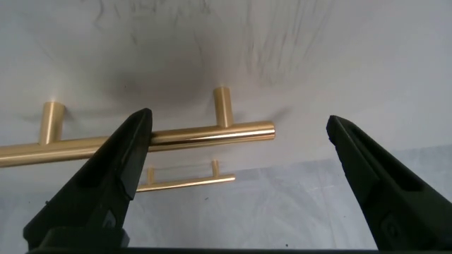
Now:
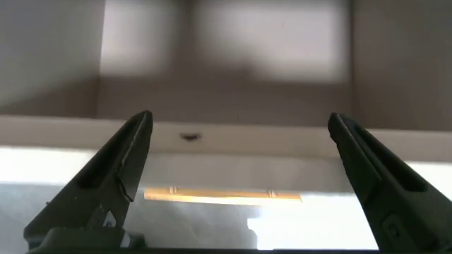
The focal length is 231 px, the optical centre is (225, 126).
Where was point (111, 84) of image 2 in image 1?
out of view
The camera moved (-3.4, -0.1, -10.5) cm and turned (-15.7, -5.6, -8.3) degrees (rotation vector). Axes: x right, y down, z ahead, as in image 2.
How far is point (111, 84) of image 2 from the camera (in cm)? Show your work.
Same point in image 1: out of view, so can't triangulate
Estimated depth ≈ 29.8 cm
